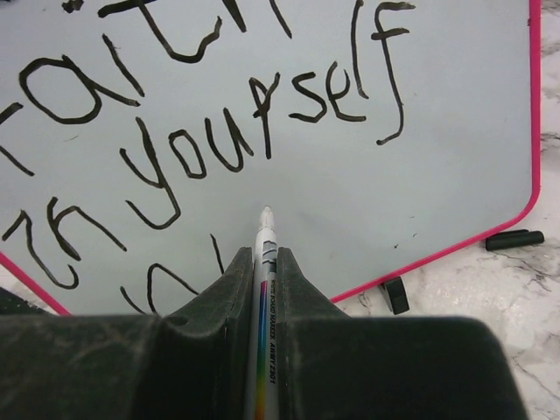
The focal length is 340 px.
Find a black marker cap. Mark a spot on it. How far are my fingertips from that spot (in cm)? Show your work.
Where the fingertips would meet: at (268, 257), depth ≈ 14.9 cm
Black marker cap: at (514, 240), depth ≈ 26.9 cm
Forward = object depth - fingertip depth = 26.9 - 14.9 = 12.0 cm
Right of the fingertips ≈ 18.9 cm
Down from the fingertips ≈ 0.3 cm
Distance = √(forward² + right² + down²) = √(12.0² + 18.9² + 0.3²) = 22.4 cm
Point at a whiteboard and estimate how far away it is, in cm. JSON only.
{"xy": [162, 118], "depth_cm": 18.5}
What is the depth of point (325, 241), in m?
0.241
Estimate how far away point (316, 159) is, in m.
0.210
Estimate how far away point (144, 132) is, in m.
0.187
